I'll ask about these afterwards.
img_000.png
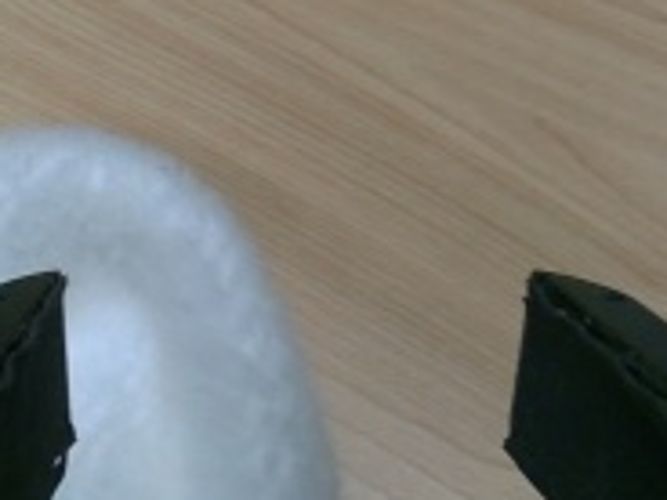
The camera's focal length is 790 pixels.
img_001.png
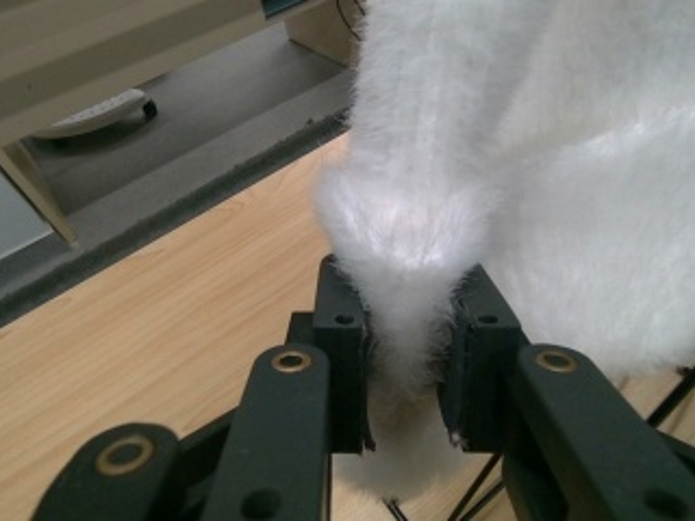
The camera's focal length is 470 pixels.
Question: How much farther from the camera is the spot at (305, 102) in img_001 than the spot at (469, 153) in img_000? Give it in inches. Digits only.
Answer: 56.3

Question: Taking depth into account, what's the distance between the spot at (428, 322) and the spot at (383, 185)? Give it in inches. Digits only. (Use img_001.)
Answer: 1.1

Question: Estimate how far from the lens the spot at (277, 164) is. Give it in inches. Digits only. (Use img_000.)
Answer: 8.6

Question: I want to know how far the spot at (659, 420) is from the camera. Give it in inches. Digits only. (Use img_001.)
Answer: 10.6

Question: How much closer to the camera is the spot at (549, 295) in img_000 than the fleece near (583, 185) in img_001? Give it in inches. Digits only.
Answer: 1.1

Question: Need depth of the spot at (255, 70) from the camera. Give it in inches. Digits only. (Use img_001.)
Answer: 73.1

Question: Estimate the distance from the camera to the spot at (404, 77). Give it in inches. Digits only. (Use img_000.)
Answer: 9.3

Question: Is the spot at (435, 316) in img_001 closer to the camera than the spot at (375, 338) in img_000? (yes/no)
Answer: Yes.

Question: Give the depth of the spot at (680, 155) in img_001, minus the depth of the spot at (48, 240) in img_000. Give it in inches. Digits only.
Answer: -2.2

